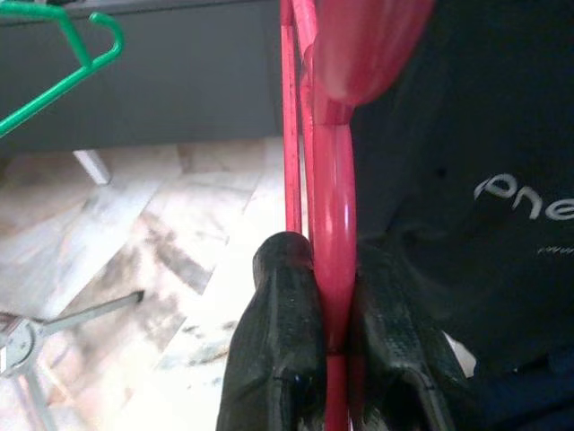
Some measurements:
(1) How far is the spot at x=345, y=271 from me, looking through this camera (m)? Format: JSON
Solution: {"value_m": 0.070}
(2) does the camera sit more than 2 m from the spot at x=230, y=188
Format: JSON
Solution: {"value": false}
(3) Give an estimate of the distance between the spot at x=55, y=268 and the spot at x=230, y=188. (in m) Format: JSON
Solution: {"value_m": 0.524}
(4) What's farther from the viewpoint: the spot at x=15, y=277 or the spot at x=342, y=177? Format: JSON
Solution: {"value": "spot at x=15, y=277"}
(5) Between the spot at x=101, y=409 and the spot at x=55, y=268, which is further from where the shot was taken? Format: JSON
Solution: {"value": "spot at x=55, y=268"}
